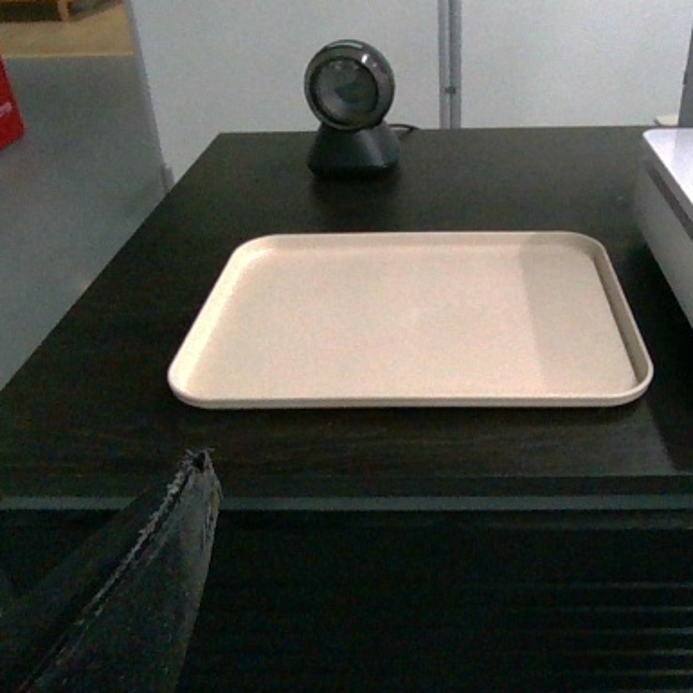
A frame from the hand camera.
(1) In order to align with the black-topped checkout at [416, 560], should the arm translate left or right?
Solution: left
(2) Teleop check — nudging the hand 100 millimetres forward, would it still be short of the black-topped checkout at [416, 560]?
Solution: Yes
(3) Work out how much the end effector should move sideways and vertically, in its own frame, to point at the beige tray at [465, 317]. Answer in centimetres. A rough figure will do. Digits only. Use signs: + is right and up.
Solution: 1, -21
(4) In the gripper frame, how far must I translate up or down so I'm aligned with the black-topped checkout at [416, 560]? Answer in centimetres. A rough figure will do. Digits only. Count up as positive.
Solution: -26
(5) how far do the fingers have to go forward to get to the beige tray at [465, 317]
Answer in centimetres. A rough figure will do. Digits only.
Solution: 37
